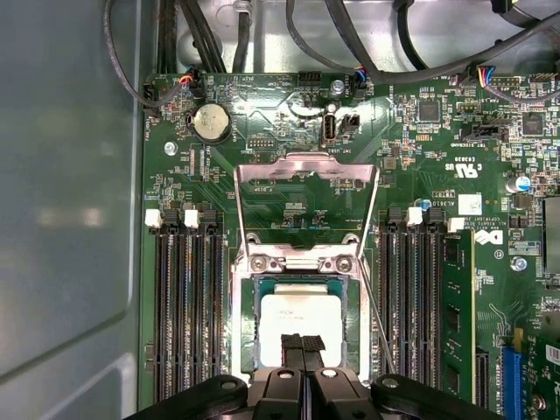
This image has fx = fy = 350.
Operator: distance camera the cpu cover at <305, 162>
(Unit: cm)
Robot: 13.8
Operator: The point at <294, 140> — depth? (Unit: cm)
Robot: 19.6
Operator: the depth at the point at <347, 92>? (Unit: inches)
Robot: 7.7
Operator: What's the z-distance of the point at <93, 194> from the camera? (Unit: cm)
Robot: 15.1
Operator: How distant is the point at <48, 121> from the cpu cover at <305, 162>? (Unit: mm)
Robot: 95
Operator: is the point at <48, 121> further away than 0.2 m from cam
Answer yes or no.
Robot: No
